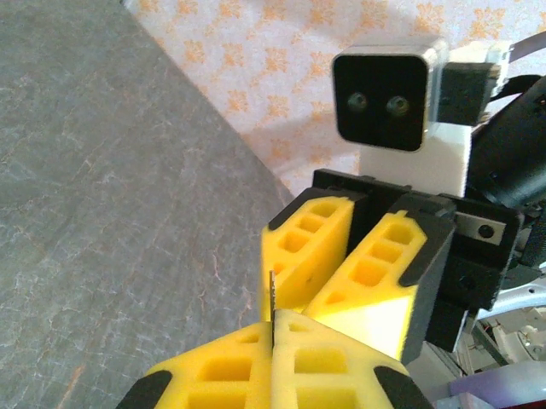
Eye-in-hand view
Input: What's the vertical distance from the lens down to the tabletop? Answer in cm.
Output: 33.7 cm
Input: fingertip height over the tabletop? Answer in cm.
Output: 27.2 cm
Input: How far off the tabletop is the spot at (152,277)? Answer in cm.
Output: 0.0 cm
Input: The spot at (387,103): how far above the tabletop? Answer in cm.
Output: 32.2 cm
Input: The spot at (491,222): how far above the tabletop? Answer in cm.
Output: 32.5 cm
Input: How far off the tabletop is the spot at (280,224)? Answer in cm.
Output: 26.4 cm
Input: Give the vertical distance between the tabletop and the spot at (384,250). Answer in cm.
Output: 29.5 cm
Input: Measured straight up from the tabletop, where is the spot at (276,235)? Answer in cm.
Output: 26.4 cm
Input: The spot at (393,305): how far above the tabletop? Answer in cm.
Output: 29.4 cm
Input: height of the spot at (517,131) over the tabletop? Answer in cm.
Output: 35.8 cm
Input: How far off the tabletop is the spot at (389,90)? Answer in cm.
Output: 32.5 cm
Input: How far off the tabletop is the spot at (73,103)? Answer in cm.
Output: 0.0 cm
